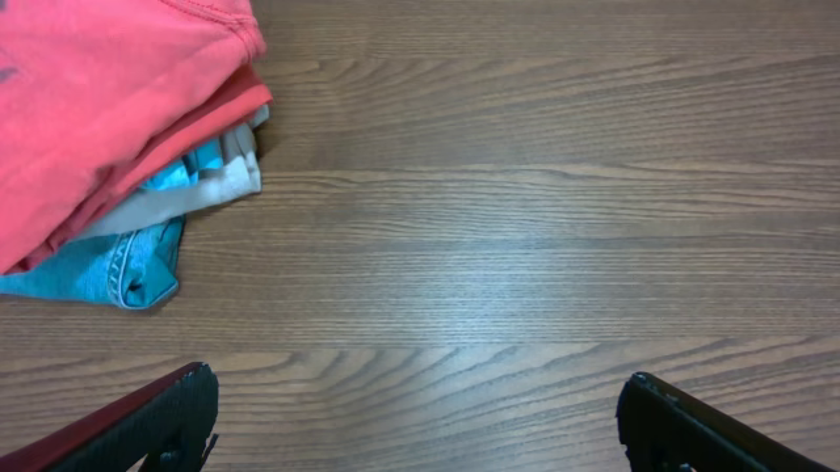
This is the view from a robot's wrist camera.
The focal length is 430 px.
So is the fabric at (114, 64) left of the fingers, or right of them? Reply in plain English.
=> The fabric at (114, 64) lies to the gripper's left.
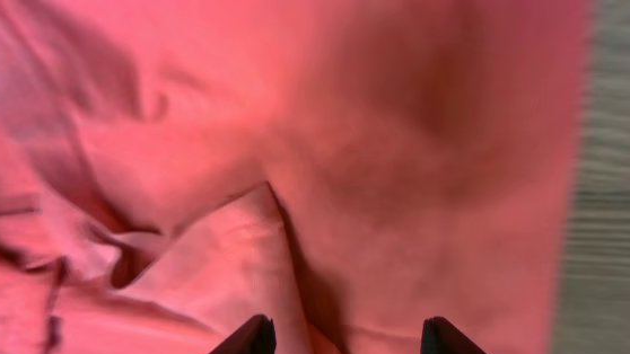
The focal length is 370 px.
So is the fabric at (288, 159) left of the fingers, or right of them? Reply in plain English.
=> The fabric at (288, 159) lies to the gripper's left.
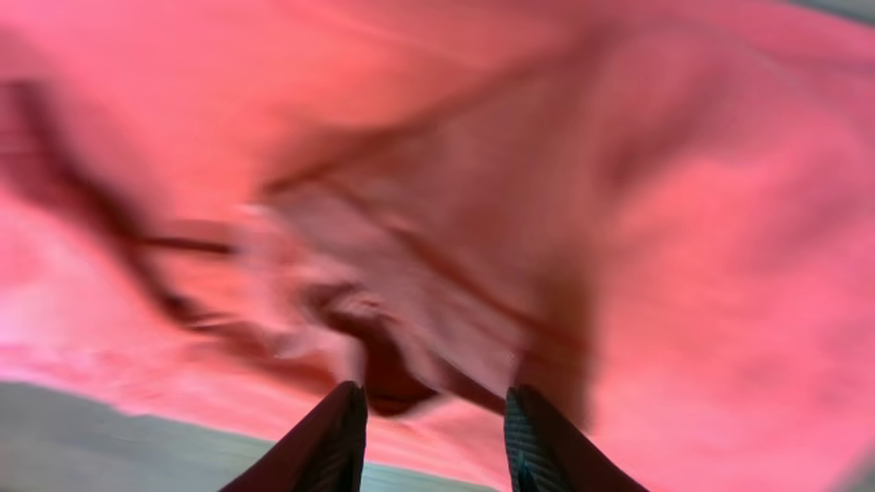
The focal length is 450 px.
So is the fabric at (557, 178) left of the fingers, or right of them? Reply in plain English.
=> The fabric at (557, 178) lies to the gripper's right.
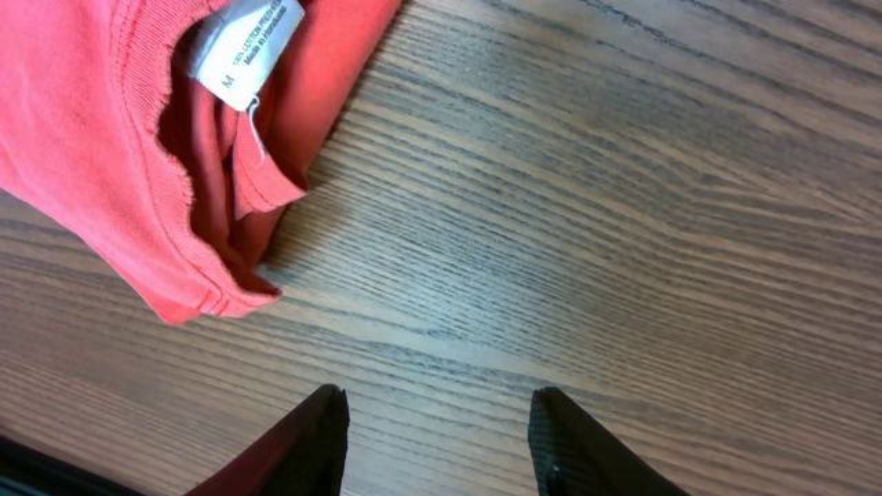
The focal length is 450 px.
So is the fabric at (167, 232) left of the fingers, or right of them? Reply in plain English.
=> The fabric at (167, 232) lies to the gripper's left.
